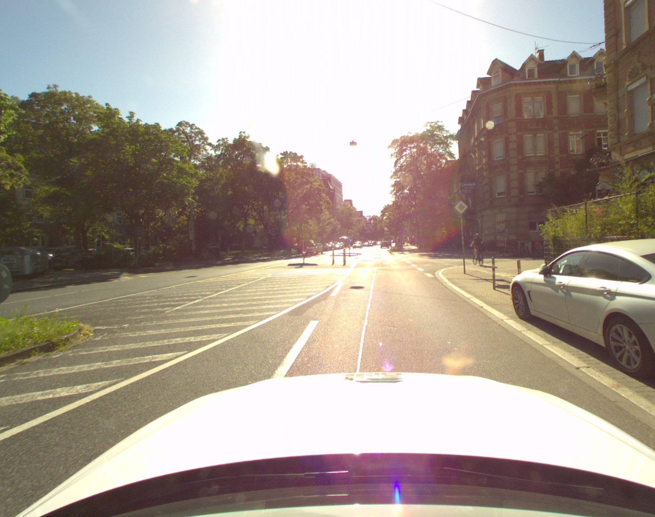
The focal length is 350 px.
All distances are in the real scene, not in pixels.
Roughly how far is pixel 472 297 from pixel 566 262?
12.7 feet

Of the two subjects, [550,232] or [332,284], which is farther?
[550,232]

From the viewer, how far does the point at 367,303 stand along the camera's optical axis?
338 inches

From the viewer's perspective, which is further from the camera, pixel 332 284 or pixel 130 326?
pixel 332 284

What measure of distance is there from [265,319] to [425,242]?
39.1m

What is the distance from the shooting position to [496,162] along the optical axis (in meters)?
32.0

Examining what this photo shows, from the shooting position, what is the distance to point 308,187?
156 ft

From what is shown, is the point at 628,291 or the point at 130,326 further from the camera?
the point at 130,326

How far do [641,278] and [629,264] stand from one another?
0.23 metres

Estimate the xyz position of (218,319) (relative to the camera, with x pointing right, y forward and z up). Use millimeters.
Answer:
(-2054, 7224, -1144)

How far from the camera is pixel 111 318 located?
779 cm

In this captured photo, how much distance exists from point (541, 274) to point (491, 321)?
4.09 feet

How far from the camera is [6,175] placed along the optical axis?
24.5 meters

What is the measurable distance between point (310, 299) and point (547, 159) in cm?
3068

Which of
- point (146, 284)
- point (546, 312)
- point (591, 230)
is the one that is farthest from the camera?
point (146, 284)

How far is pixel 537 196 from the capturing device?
1192 inches

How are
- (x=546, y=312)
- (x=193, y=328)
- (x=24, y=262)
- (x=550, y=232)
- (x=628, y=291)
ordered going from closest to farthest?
(x=628, y=291)
(x=546, y=312)
(x=193, y=328)
(x=550, y=232)
(x=24, y=262)

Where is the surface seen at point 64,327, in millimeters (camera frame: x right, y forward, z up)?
(-4076, 6177, -1045)

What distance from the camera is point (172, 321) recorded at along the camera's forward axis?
7222 mm

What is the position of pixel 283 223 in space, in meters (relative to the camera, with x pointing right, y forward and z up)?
(-7.47, 63.56, 6.27)

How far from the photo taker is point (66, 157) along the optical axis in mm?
35530

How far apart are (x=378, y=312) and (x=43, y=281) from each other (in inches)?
737

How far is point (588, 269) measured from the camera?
4.36 m
